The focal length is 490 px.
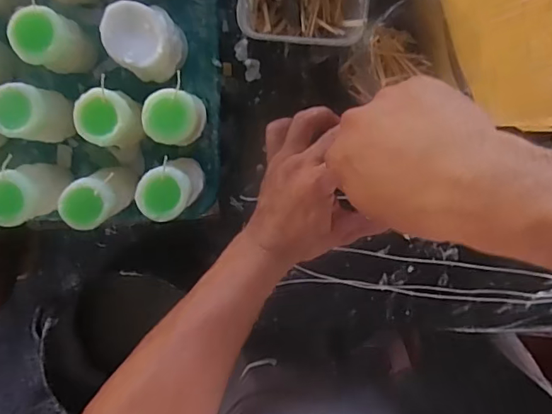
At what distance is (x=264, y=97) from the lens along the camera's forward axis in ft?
1.669

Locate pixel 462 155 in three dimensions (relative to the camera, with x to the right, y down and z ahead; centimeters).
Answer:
(9.3, -2.6, 25.0)

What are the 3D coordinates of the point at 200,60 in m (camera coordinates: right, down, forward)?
(-0.086, -0.166, 0.537)

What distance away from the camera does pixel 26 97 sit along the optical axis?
0.433m

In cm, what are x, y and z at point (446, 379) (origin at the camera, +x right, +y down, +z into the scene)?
(45.9, 46.6, 139.4)

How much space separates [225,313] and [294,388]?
2.272 feet

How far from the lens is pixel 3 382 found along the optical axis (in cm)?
141.5

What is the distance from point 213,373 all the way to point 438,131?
0.260 meters

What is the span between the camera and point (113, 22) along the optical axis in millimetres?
430

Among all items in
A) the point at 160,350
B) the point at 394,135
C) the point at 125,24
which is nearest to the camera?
the point at 394,135

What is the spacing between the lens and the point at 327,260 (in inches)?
21.49

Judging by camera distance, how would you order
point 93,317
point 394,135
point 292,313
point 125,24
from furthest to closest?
point 93,317 → point 292,313 → point 125,24 → point 394,135

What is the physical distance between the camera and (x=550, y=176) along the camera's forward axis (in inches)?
9.33

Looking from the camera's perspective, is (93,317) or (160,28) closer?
(160,28)

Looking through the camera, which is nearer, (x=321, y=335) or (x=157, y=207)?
(x=157, y=207)

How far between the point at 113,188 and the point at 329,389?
0.766 meters

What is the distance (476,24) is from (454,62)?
1.97 inches

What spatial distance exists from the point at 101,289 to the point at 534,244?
3.943 feet

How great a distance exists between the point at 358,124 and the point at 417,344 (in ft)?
3.930

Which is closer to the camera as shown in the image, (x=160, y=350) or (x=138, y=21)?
(x=160, y=350)

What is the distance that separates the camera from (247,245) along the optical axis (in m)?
0.444

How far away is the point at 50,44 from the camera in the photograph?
430mm

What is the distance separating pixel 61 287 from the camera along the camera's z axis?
1.367 meters
